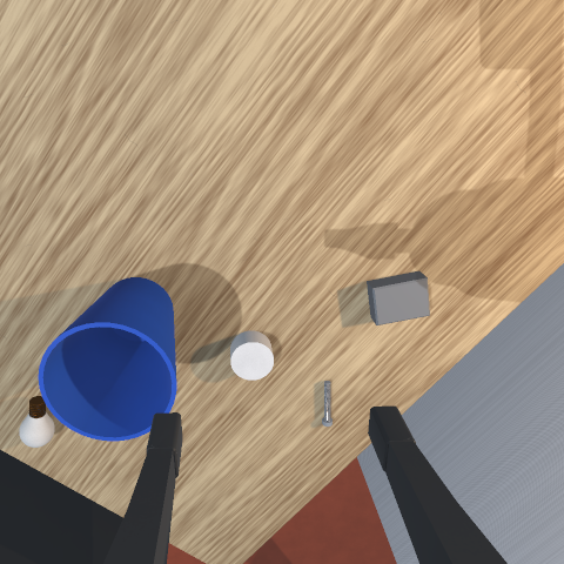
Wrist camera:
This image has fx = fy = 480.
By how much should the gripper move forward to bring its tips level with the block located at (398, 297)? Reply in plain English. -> 21.5 cm ahead.
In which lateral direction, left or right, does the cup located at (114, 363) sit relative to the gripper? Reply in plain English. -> I'd say left.
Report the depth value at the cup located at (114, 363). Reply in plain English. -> 37.9 cm or so.
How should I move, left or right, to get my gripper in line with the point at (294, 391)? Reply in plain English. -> Should be right.
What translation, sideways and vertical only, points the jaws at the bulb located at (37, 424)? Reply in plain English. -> Slide 18.0 cm to the left and 16.5 cm down.
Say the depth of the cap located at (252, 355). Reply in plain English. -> Close to 39.8 cm.
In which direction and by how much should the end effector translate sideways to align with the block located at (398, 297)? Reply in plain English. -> It comes to 12.1 cm to the right.
